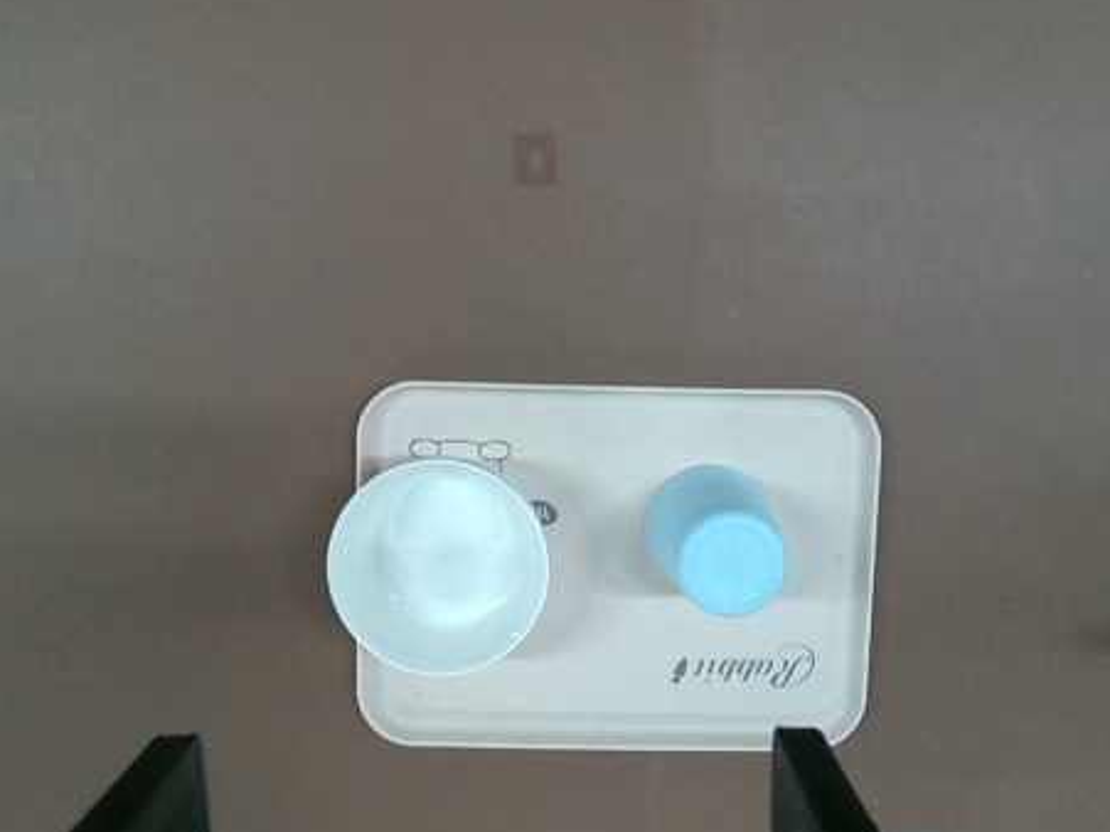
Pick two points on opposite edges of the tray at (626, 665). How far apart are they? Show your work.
Actual size ≈ 22.1 cm
Opposite edges: (611, 750), (620, 388)
Size in pixels = sqrt((620 - 611)^2 + (750 - 388)^2) = 362 px
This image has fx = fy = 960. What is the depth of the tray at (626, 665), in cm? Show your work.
Depth = focal length * actual size / size in pixels = 960 * 22.1 / 362 = 58.6 cm
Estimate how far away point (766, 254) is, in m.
0.554
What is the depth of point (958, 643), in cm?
57.8
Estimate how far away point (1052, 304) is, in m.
0.558
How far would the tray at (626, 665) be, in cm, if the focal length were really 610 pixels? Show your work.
Depth = focal length * actual size / size in pixels = 610 * 22.1 / 362 = 37.2 cm
